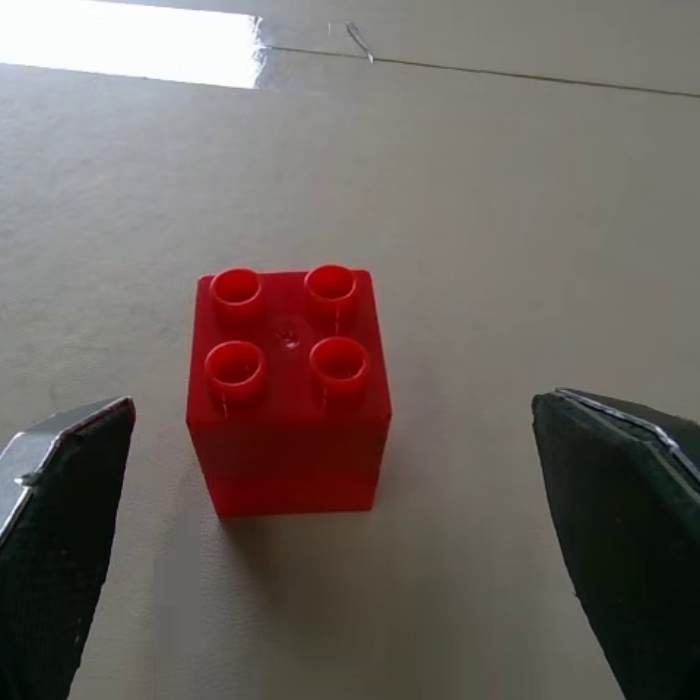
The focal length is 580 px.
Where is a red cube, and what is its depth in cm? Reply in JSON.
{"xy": [288, 401], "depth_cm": 9.4}
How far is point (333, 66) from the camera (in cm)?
22.3
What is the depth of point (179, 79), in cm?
21.8
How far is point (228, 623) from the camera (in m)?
0.10
